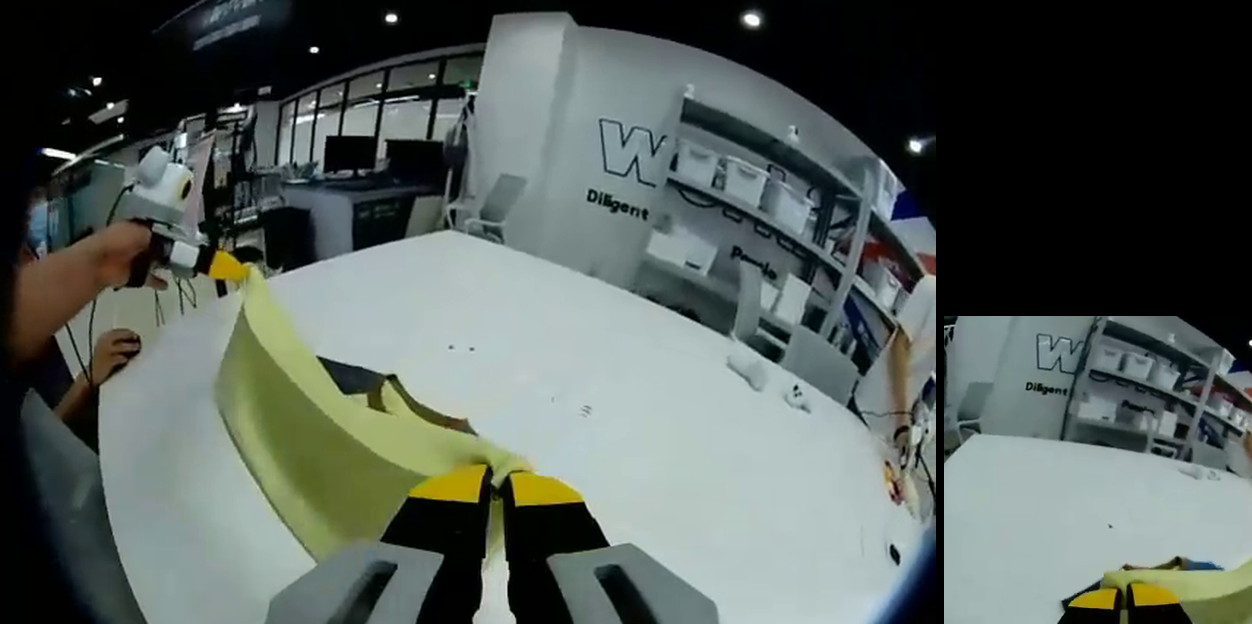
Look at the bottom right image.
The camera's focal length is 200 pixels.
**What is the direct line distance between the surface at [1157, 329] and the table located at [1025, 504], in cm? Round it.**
~294 cm

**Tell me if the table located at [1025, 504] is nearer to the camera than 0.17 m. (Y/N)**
N

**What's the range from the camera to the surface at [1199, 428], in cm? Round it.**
~311 cm

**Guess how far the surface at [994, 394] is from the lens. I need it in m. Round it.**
~2.08 m

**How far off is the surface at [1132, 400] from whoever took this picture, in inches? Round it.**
~104 in

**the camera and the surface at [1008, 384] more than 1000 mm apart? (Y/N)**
Y

